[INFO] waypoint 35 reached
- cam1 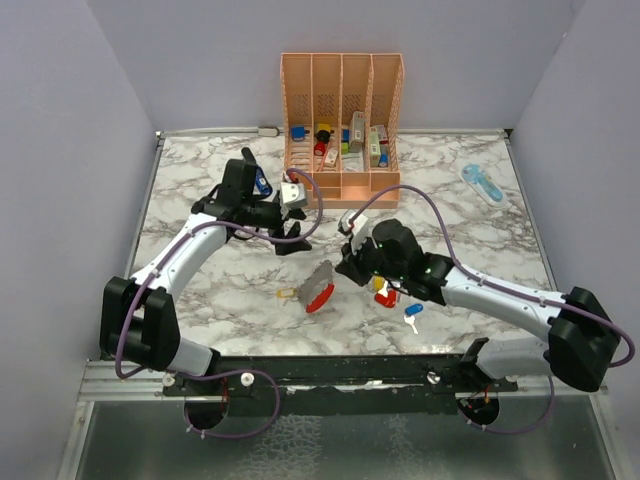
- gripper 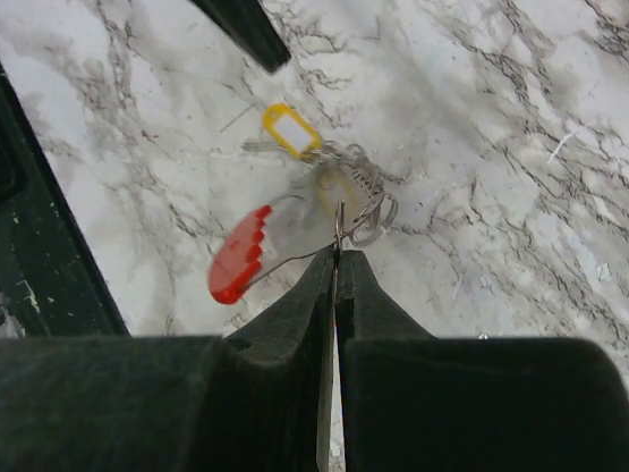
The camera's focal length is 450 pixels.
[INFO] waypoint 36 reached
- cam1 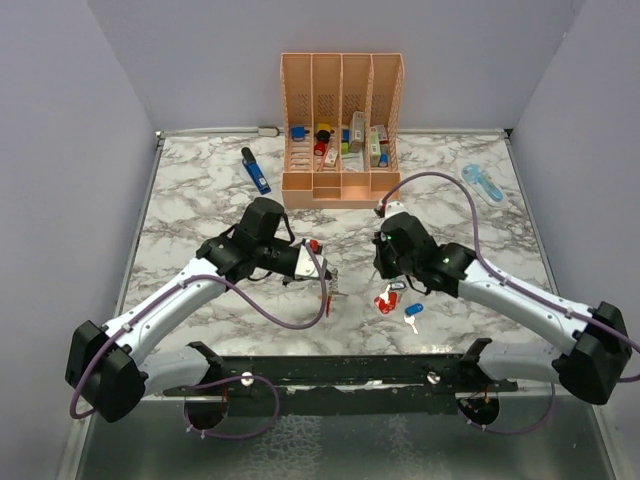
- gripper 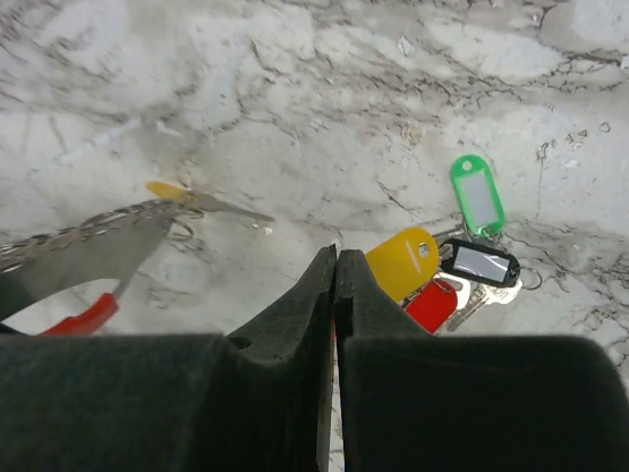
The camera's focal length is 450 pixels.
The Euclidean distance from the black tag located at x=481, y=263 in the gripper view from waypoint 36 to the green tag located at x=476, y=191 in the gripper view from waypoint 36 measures 42 millimeters.
